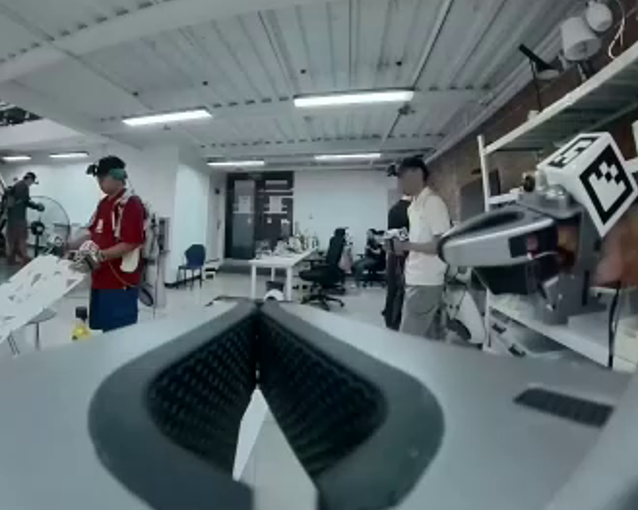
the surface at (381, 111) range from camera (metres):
4.04
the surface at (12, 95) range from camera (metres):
1.98
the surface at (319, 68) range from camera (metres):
2.73
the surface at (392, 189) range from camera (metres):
5.44
